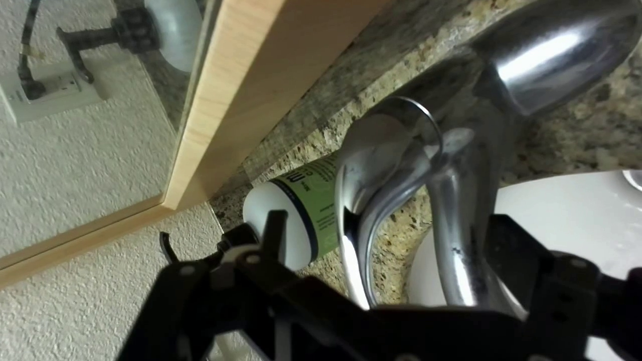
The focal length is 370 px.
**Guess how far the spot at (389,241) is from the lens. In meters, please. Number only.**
0.352

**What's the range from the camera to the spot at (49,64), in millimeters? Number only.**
536

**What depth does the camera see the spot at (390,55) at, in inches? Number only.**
9.0

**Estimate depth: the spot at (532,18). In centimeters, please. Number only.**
16.7

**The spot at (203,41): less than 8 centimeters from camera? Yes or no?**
No

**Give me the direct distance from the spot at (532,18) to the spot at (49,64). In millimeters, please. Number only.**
622

